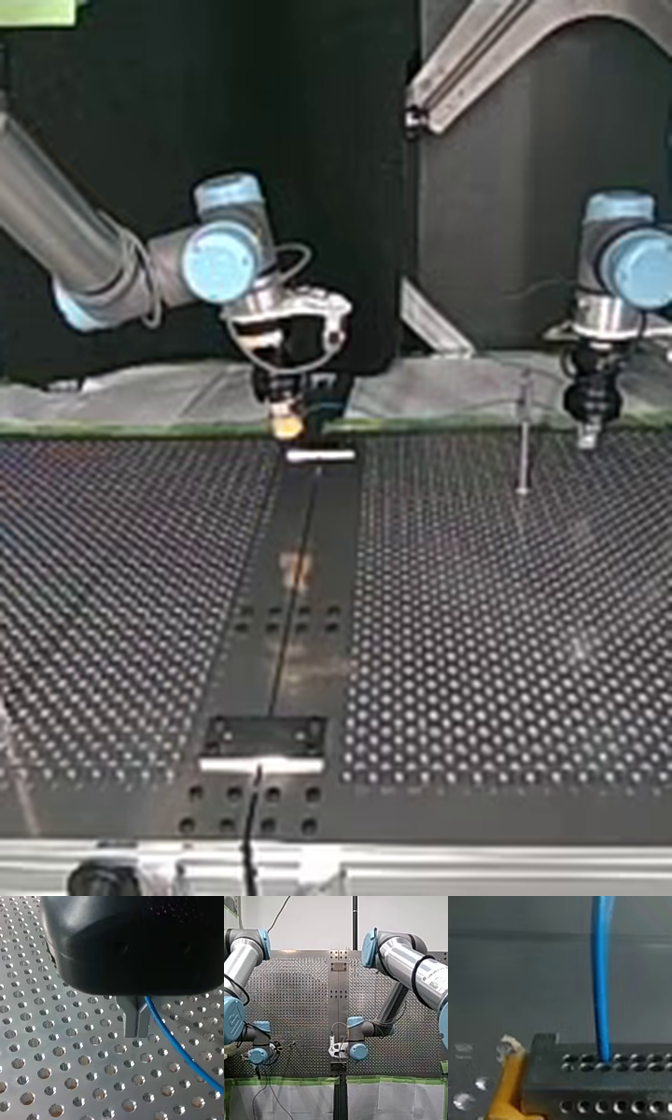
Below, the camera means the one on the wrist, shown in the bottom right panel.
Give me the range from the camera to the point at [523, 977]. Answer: I'd say 24.8 cm.
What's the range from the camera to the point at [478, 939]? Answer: It's roughly 24.8 cm from the lens.
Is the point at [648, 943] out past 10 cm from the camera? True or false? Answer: True
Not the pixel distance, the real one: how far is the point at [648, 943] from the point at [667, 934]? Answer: Around 0.9 cm.
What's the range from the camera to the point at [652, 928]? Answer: The camera is 22.8 cm from the point at [652, 928].
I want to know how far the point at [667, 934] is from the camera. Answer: It's 22.7 cm away.
